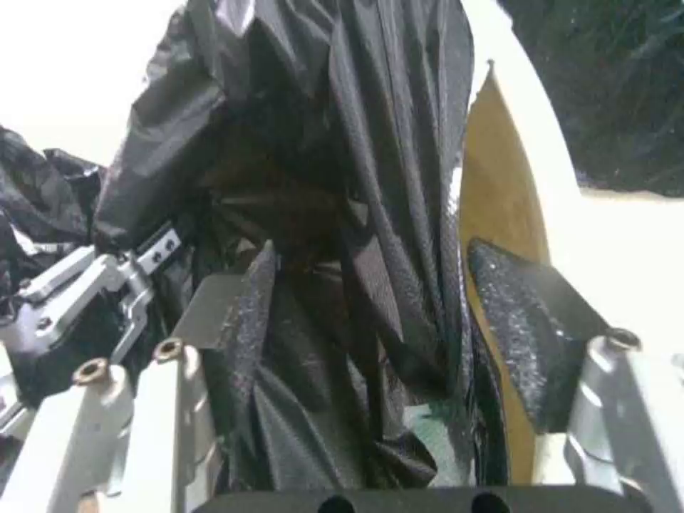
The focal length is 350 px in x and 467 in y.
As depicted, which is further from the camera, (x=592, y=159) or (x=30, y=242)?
(x=30, y=242)

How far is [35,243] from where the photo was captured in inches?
21.88

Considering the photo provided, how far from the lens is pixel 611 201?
355 millimetres

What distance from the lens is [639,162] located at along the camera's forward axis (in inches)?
12.70

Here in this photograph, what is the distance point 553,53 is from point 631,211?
153mm

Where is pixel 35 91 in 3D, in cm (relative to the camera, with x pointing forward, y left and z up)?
(68.3, 61.0, 24.6)

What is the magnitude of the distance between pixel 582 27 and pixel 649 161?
118 millimetres

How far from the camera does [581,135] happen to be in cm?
33.2

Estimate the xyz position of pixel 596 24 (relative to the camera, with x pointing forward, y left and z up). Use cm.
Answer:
(28.4, -21.0, 14.4)

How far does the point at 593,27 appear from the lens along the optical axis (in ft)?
0.937

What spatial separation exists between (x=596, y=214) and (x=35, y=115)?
0.992 meters

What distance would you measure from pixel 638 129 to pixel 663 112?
0.018 metres

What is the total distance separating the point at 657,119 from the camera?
0.299m

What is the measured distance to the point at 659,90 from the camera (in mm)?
289

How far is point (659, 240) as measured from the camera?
345mm

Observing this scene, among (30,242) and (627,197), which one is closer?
(627,197)

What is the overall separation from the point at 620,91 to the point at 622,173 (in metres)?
0.065

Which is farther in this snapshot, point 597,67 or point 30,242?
point 30,242

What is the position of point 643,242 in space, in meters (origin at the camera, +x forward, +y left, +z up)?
(0.353, -0.310, 0.011)

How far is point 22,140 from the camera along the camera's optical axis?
615mm
